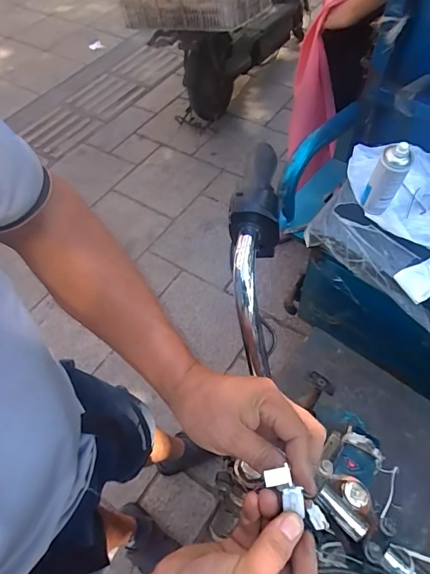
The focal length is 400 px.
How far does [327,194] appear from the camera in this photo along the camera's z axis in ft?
3.520

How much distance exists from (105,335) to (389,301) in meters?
0.699

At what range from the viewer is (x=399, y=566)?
0.395m

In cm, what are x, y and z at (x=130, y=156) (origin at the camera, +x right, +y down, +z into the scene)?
(-43.1, -66.8, 204.6)

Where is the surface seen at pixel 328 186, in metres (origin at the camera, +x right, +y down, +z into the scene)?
(0.311, -0.276, 1.073)

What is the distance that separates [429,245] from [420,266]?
0.054 meters

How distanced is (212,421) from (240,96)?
2.274 metres

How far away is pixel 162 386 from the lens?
0.368m

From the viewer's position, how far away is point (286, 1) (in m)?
2.022

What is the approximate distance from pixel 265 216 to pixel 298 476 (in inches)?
9.47

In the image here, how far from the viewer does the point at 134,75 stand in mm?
2504

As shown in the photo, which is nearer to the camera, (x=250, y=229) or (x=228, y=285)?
(x=250, y=229)

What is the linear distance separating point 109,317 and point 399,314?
71.9 cm

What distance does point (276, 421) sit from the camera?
32.9 centimetres

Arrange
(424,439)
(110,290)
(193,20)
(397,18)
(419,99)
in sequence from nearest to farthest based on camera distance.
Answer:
1. (110,290)
2. (397,18)
3. (419,99)
4. (424,439)
5. (193,20)

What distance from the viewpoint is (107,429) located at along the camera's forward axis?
31.53 inches

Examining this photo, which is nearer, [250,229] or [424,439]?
[250,229]

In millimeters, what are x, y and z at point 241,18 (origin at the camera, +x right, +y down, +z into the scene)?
(111, -1107, 1612)

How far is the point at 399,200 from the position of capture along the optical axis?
2.985 feet

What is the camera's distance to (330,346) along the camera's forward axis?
1.159 metres

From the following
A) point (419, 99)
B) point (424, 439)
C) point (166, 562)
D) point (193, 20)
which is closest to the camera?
point (166, 562)

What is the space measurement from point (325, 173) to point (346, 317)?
0.401 m

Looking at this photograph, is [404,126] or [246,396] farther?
[404,126]
